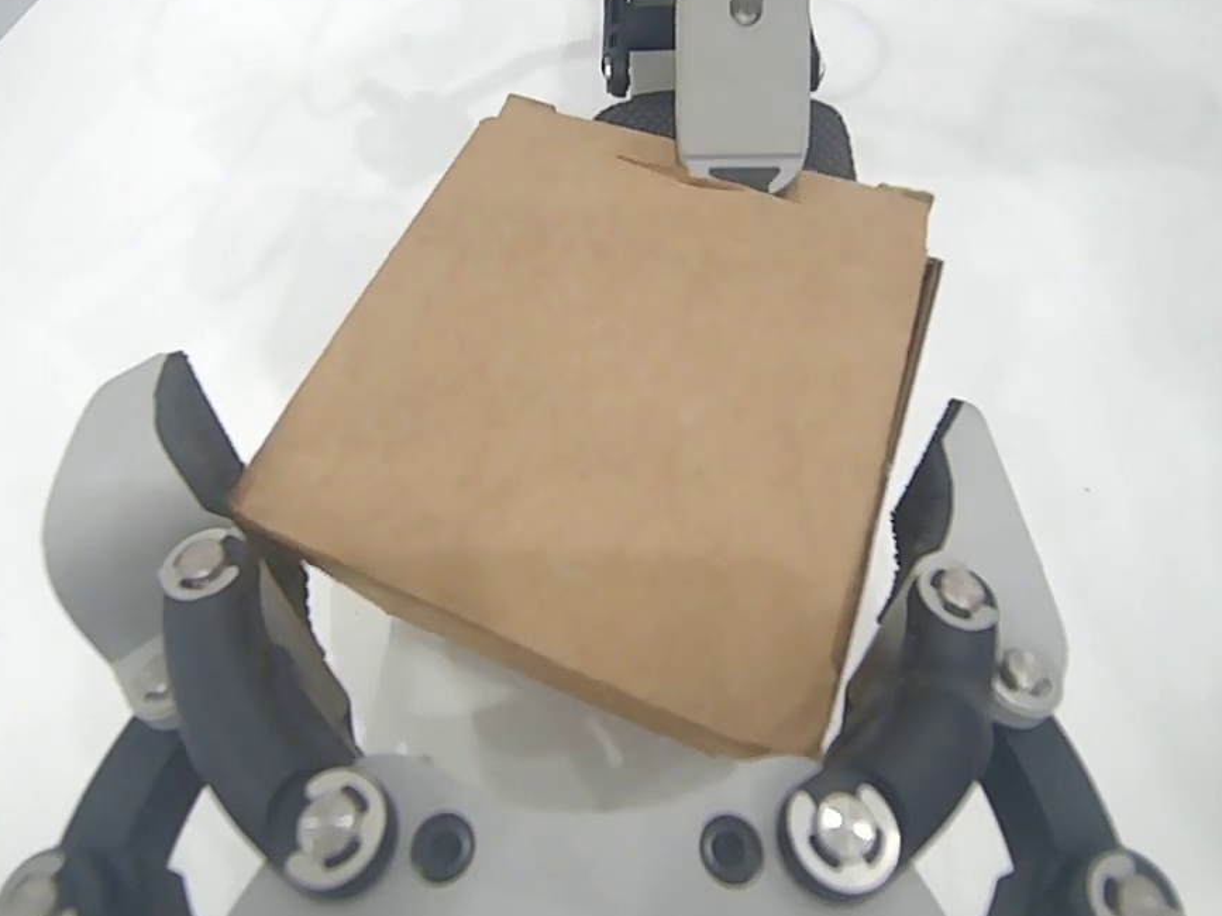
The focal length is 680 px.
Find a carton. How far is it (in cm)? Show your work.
Location: (609, 405)
Edge pixels: (325, 351), (884, 489)
Size in the image = sqrt((884 - 325)**2 + (489 - 351)**2) = 576 px
Real size ~ 8.4 cm
Depth = focal length * real size / size in the image = 680 * 8.4 / 576 = 9.9 cm
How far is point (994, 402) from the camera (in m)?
0.193
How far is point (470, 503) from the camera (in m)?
0.090
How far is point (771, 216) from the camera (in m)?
0.117
